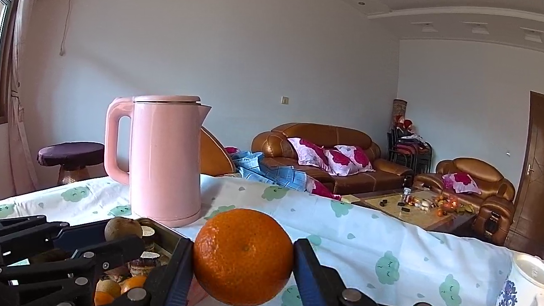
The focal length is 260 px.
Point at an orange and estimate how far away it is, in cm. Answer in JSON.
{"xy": [243, 256], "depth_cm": 10.1}
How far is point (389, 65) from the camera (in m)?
3.670
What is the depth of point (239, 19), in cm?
245.1
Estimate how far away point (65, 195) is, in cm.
44.4
